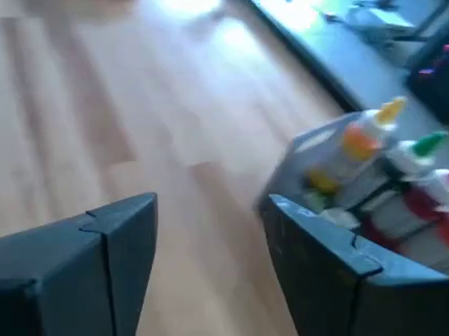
Report fingertip-to-tub at [385, 190] range. Use centimetres. Format: JSON
=> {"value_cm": 26.5}
